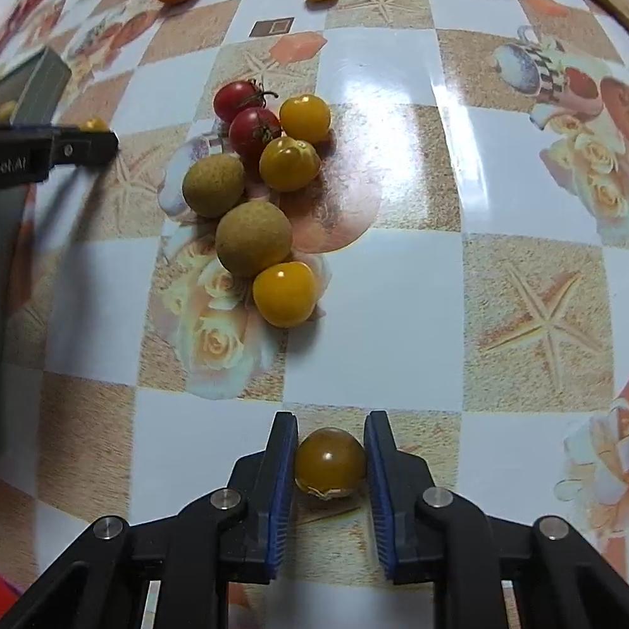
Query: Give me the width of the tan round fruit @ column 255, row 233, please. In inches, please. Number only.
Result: 1.1
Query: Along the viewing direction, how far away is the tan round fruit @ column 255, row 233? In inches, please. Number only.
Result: 5.0
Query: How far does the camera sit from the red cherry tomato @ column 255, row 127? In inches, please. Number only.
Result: 5.6
